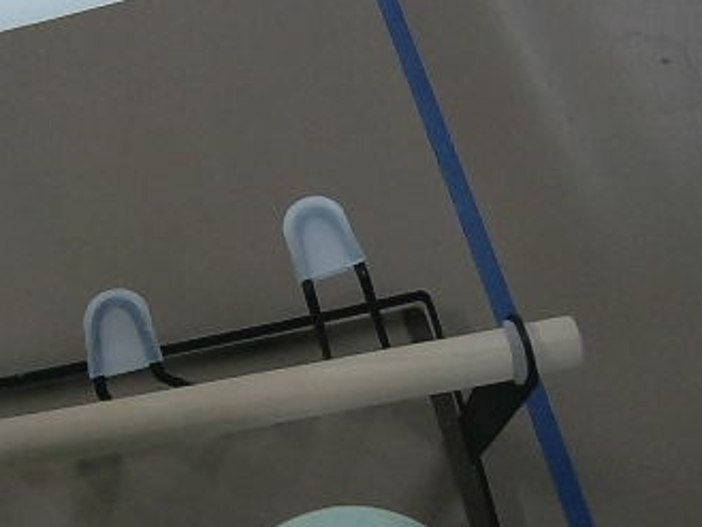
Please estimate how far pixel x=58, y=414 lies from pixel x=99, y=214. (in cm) ~22.2 cm
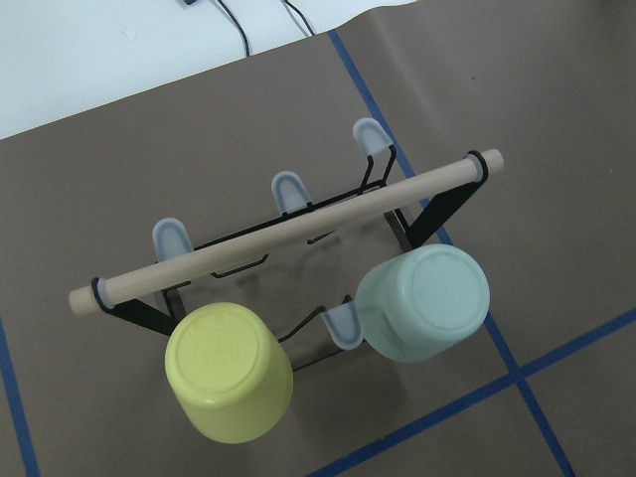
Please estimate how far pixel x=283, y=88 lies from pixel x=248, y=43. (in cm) ~17.9 cm
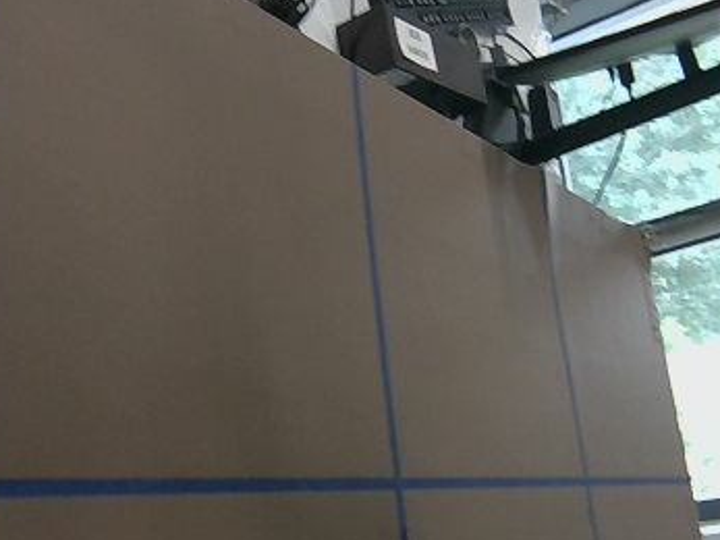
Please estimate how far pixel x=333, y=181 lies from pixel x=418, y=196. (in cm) ~14.6 cm
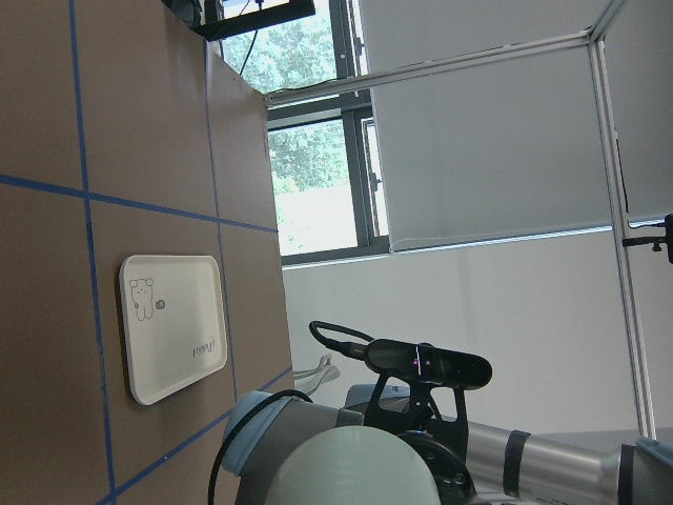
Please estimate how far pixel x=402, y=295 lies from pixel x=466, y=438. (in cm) ~221.4 cm
